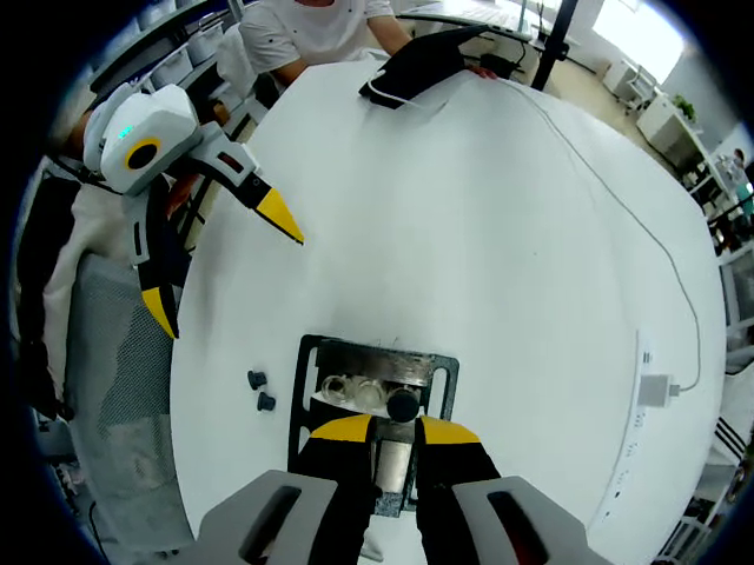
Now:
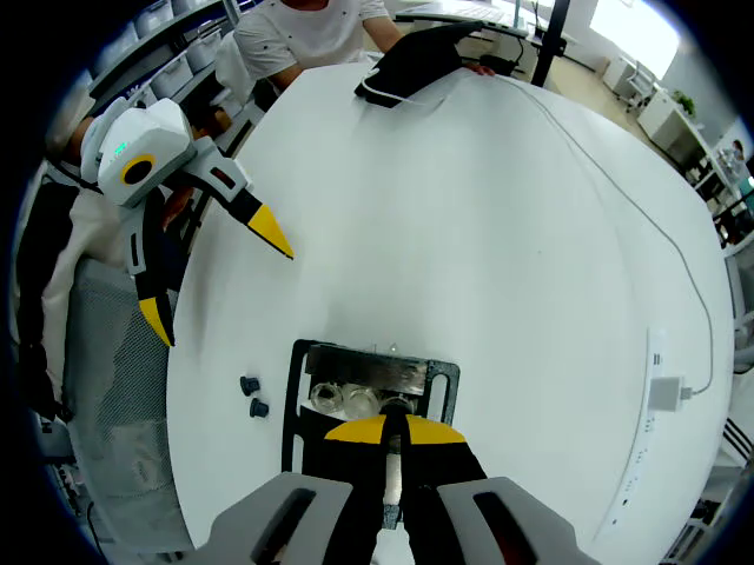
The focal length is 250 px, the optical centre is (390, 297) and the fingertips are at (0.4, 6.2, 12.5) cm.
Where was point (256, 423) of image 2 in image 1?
[263, 416]
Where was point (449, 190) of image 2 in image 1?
[450, 192]
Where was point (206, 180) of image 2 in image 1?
[213, 165]
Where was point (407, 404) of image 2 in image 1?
[412, 394]
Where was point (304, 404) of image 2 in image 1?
[314, 396]
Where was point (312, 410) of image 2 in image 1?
[323, 401]
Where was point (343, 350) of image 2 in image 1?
[349, 344]
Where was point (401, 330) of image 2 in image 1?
[404, 324]
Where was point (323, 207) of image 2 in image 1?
[329, 202]
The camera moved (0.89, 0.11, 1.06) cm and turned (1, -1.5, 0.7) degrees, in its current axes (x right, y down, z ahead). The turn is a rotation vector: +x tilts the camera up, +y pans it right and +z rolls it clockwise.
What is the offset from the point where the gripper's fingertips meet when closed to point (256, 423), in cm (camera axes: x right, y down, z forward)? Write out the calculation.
Same point in image 1: (263, 416)
Lens distortion: too large to triangulate
Estimated depth ≈ 18.6 cm
Right of the camera ≈ -12.4 cm
Down from the camera ≈ 11.6 cm
From the fingertips = (right, down, depth) − fingertips = (-12.4, 11.6, 18.6) − (0.4, 6.2, 12.5) = (-12.8, 5.4, 6.1) cm
Between the fingers? no
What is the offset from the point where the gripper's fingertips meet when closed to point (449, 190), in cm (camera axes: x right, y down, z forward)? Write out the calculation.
Same point in image 1: (450, 192)
Lens distortion: small
Corrected for the turn = (450, 192) rotated by (-1, 1.5, -0.7) degrees = (455, 196)
Parallax in x = 455 − 449 = 6 px, too small to triangulate
Estimated depth ≈ 23.1 cm
Right of the camera ≈ 5.9 cm
Down from the camera ≈ -10.9 cm
From the fingertips = (right, down, depth) − fingertips = (5.9, -10.9, 23.1) − (0.4, 6.2, 12.5) = (5.5, -17.1, 10.6) cm
Between the fingers? no
